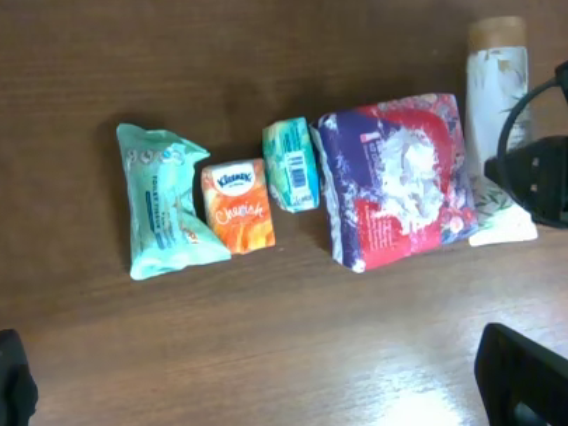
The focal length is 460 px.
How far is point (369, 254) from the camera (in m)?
0.376
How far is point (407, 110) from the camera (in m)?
0.380
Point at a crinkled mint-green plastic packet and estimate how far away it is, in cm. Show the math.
Position in the image: (174, 241)
Endpoints: (167, 132), (181, 268)
Size in the image = √((181 - 167)² + (268 - 132)²) = 137 px
True size ≈ 11.1 cm
Depth = focal length × true size / size in the image = 460 × 11.1 / 137 = 37.3 cm
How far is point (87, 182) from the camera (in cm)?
38.1
